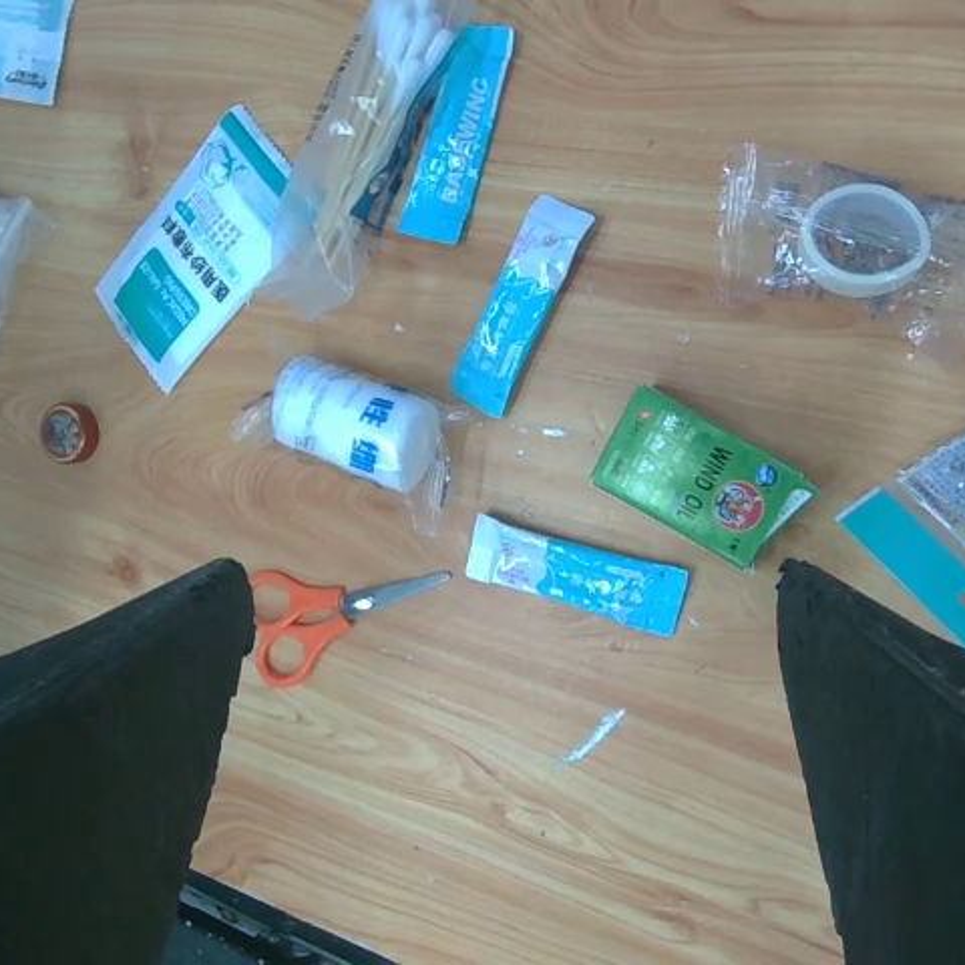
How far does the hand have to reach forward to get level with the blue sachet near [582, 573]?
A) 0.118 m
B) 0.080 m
B
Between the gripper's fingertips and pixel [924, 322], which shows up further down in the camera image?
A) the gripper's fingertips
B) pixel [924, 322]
A
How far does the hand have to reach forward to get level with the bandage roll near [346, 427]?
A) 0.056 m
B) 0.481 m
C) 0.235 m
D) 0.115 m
D
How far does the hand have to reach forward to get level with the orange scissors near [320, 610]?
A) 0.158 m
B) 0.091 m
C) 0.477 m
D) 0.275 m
B
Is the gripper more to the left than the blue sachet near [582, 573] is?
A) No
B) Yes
B
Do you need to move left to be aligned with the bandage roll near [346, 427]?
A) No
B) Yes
B
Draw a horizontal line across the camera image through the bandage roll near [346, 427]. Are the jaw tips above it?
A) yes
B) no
B
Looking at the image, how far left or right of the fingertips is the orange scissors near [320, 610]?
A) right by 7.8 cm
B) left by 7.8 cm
B
